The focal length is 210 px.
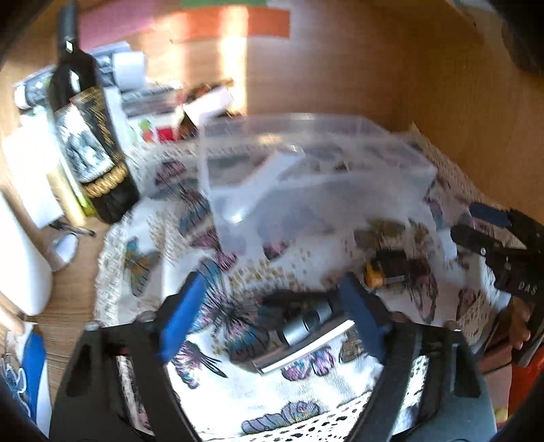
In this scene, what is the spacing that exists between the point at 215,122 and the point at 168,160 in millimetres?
85

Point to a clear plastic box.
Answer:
(306,177)

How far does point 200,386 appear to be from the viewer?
10.0 centimetres

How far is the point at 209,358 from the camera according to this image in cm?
11.7

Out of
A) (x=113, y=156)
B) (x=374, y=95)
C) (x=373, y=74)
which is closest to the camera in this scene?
(x=113, y=156)

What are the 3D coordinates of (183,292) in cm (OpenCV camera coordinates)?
(-4.1, 3.3, 8.6)

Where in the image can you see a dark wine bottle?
(88, 129)

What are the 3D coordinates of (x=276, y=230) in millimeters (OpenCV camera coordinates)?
(4, 9, 179)

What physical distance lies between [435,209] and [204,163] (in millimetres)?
319

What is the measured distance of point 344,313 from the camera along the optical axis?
0.14m

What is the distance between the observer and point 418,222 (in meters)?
0.23

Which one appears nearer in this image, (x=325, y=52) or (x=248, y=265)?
(x=248, y=265)

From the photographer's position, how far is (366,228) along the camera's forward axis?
21.0 cm

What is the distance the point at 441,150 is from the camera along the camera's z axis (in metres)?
0.33

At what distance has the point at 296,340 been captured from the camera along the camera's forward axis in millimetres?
119

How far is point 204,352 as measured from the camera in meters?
0.12

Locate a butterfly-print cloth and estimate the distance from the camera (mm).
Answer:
(238,391), 101 mm

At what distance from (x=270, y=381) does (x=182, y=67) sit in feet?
1.37

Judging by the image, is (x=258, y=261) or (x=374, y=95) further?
(x=374, y=95)

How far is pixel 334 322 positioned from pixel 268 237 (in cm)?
9.1
